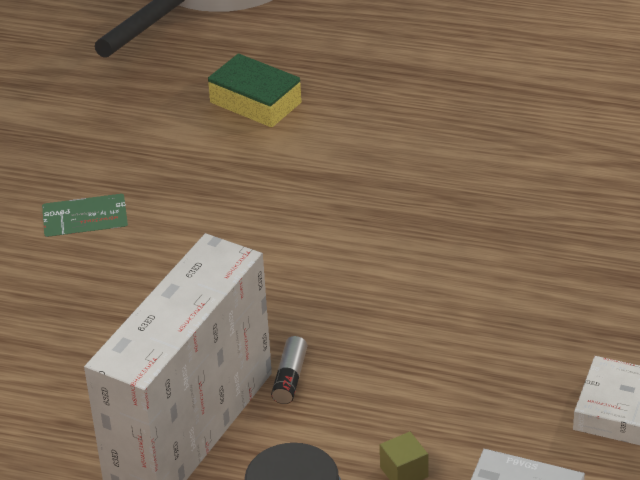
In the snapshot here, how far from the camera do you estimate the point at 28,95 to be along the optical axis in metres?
2.123

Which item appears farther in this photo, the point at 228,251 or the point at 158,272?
the point at 158,272

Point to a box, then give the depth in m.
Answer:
(181,365), 1.596 m

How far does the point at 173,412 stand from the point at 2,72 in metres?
0.688

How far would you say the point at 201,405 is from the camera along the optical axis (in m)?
1.655

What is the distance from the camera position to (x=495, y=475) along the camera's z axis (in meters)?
1.627

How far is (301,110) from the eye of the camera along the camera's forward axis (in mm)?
2083

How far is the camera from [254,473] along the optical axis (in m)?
1.530

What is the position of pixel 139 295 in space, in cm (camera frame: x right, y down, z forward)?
(-17.8, 5.5, 186.2)

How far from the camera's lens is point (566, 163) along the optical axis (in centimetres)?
199.5

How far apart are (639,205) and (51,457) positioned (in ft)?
2.164

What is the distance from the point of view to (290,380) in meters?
1.737

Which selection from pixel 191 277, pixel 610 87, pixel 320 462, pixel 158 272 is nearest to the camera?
pixel 320 462

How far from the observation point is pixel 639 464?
166.9 cm

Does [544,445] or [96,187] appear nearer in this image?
[544,445]

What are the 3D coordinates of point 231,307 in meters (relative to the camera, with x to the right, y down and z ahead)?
(-0.077, 0.059, 1.650)

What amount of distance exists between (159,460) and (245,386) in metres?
0.143

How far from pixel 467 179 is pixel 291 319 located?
277 mm

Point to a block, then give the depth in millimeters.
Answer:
(404,458), 1642 millimeters
